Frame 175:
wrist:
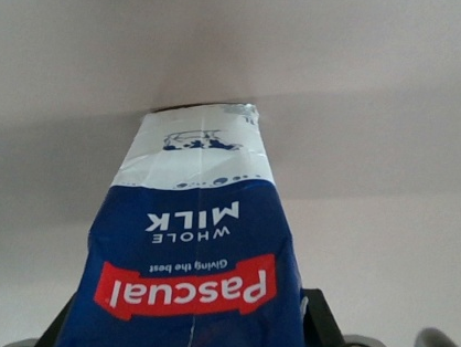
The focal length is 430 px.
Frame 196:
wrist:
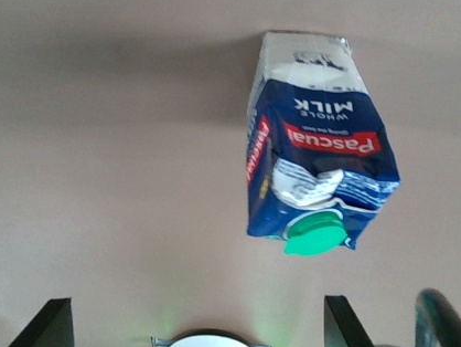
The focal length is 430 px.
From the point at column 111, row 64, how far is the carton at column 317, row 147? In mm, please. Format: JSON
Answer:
{"result_mm": 251}
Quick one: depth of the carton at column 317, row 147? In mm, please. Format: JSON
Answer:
{"result_mm": 213}
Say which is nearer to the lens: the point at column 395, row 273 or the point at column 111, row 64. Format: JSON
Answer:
{"result": "point at column 111, row 64"}
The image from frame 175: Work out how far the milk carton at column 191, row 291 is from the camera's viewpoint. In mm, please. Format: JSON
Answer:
{"result_mm": 122}
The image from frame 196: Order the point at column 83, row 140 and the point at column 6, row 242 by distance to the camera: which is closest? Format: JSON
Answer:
{"result": "point at column 83, row 140"}
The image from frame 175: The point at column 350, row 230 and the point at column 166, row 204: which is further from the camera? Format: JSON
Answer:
{"result": "point at column 350, row 230"}
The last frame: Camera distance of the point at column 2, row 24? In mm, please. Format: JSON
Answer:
{"result_mm": 370}
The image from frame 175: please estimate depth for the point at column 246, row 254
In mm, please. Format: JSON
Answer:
{"result_mm": 134}
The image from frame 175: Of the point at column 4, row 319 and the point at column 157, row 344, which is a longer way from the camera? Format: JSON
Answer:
{"result": "point at column 4, row 319"}
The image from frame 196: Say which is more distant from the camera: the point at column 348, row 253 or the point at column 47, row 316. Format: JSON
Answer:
{"result": "point at column 348, row 253"}
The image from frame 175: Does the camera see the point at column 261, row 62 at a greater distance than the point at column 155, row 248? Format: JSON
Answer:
{"result": true}
